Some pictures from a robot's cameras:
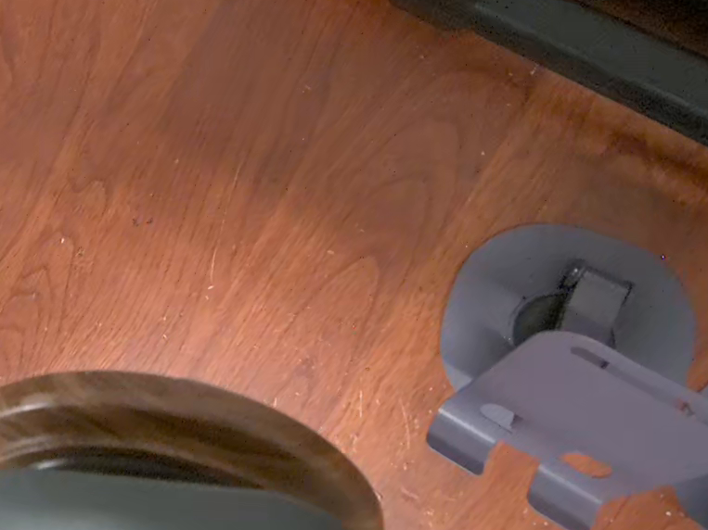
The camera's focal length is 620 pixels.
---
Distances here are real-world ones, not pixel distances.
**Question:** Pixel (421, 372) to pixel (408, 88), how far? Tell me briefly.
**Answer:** About 11.6cm apart.

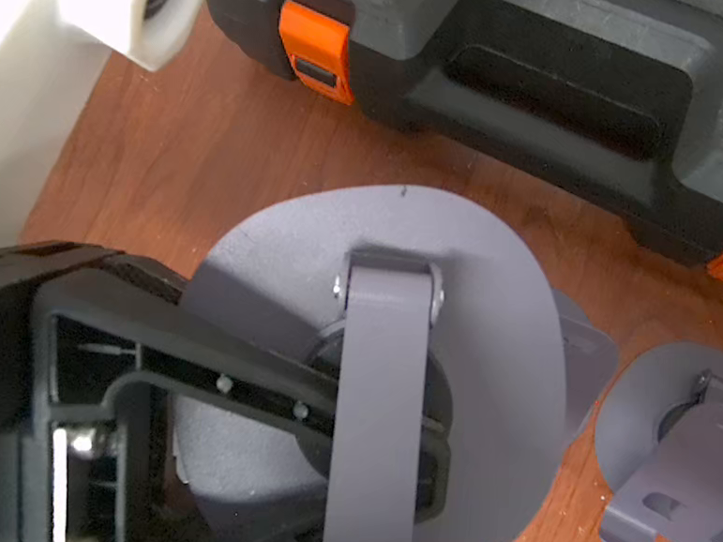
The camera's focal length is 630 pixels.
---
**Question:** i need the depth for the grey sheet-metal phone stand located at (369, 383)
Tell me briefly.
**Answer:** Estimated at 10.2cm.

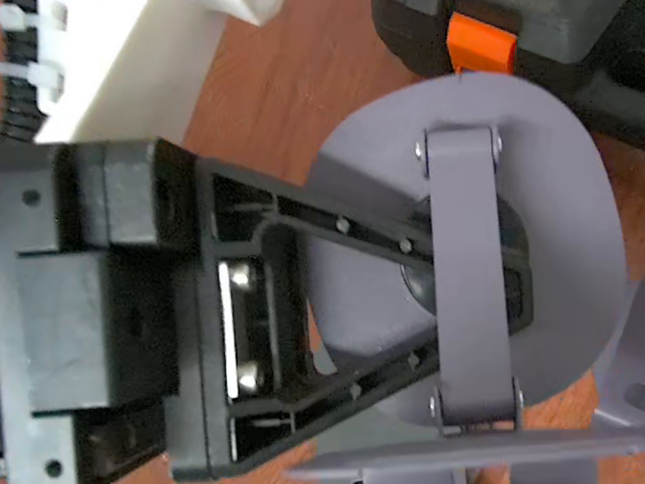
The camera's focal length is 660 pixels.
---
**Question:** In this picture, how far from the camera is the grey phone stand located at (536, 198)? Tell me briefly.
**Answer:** That's 16.0cm.

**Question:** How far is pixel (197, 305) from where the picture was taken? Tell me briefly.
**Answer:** Looks like 15.5cm.

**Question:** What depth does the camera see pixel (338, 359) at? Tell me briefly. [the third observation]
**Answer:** Roughly 16.8cm from the viewpoint.

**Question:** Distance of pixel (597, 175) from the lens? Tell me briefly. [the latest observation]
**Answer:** It's about 15.7cm away.

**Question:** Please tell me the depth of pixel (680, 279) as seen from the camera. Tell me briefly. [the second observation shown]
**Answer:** I'd estimate 30.8cm.

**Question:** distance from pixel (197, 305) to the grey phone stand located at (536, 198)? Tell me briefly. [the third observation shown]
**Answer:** About 8.4cm apart.

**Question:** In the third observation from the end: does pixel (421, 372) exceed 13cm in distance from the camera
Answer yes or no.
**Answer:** yes

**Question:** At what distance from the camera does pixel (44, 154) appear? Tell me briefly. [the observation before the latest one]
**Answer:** 13.8cm from the camera.

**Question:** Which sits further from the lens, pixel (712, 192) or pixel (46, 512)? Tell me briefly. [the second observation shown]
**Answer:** Pixel (712, 192) is farther.

